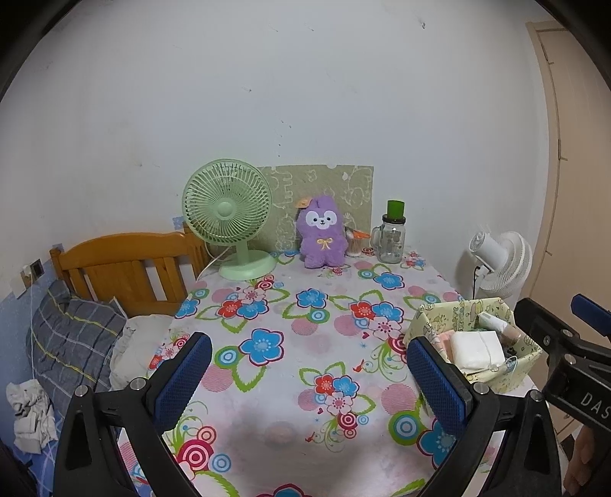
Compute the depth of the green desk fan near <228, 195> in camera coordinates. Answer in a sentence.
In camera coordinates, the green desk fan near <228, 195> has a depth of 19.3 in.
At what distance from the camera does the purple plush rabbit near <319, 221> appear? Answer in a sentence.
Seen from the camera, the purple plush rabbit near <319, 221> lies at a depth of 26.6 in.
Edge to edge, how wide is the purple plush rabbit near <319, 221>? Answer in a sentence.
The purple plush rabbit near <319, 221> measures 5.0 in across.
